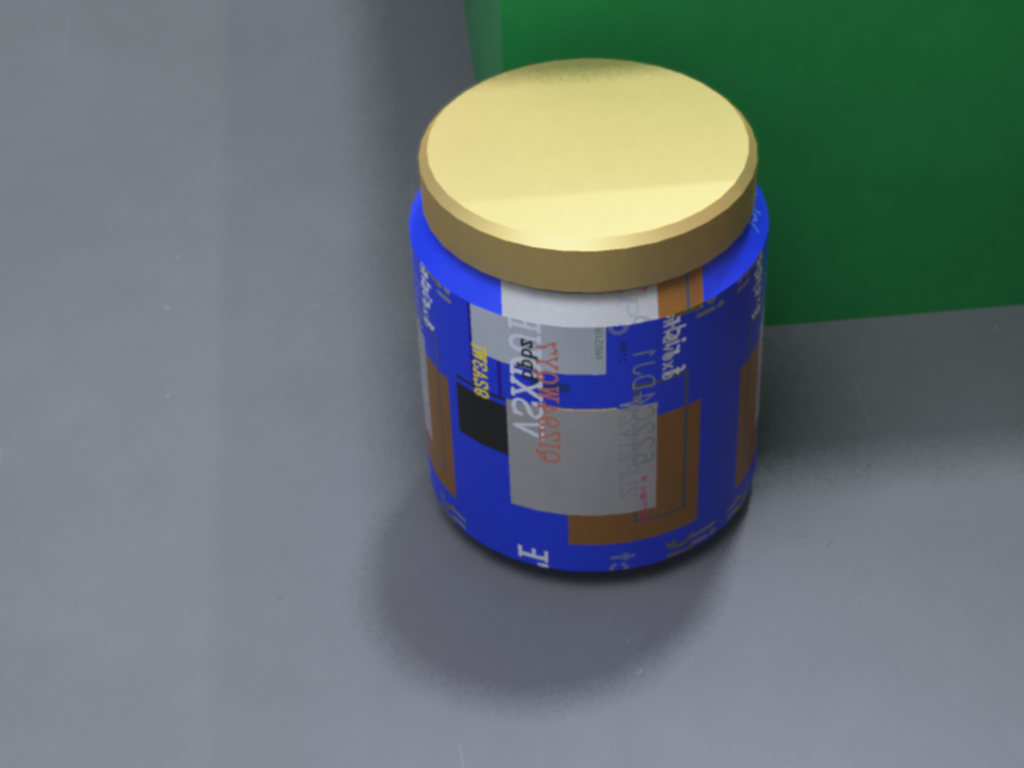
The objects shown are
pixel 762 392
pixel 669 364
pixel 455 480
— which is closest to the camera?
pixel 669 364

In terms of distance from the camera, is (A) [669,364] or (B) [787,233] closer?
(A) [669,364]

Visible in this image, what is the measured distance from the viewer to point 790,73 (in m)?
0.522

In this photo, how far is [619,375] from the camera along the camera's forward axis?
1.500 ft

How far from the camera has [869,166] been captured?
54.3 centimetres

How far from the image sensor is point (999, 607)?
1.609ft

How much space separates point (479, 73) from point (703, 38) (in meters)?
0.141

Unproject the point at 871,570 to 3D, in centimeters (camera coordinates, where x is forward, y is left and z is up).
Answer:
(50.1, -8.6, -4.5)

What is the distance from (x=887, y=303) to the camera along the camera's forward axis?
0.573 m

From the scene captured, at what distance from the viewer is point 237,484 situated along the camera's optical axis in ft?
1.746

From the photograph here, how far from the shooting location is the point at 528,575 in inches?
19.84

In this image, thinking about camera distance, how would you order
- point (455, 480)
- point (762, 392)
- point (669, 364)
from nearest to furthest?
1. point (669, 364)
2. point (455, 480)
3. point (762, 392)

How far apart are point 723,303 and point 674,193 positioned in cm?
2.7

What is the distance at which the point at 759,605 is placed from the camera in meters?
0.494

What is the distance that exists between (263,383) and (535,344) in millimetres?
131

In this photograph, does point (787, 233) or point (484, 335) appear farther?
point (787, 233)

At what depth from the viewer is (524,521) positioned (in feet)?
1.608

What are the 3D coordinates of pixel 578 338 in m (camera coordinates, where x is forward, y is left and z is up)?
(0.450, -0.014, 0.010)

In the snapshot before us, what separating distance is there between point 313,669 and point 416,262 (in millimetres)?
97

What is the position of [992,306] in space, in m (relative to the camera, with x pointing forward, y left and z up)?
(0.577, -0.133, 0.021)

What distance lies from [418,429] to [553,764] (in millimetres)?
118

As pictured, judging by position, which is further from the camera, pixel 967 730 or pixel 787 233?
pixel 787 233

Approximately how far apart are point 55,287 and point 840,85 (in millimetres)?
231
